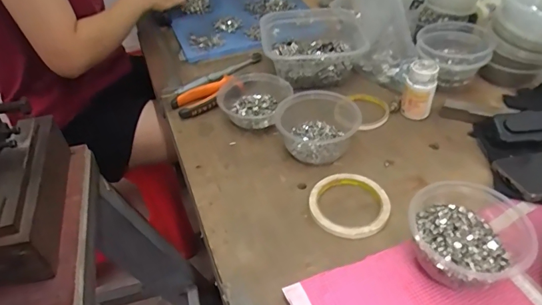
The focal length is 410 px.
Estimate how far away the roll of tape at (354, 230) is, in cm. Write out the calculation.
Opposite edges: (308, 205), (391, 205)
Physical size ≈ 10.2 cm
Size in pixels = 391 - 308 = 83 px
Distance from the camera = focal length * physical size / size in pixels = 410 * 10.2 / 83 = 50.4 cm
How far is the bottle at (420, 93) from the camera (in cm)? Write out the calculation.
Opposite edges: (426, 58), (413, 120)
Physical size ≈ 9.5 cm
Size in pixels = sqrt((426 - 413)^2 + (120 - 58)^2) = 63 px
Distance from the camera = focal length * physical size / size in pixels = 410 * 9.5 / 63 = 61.8 cm
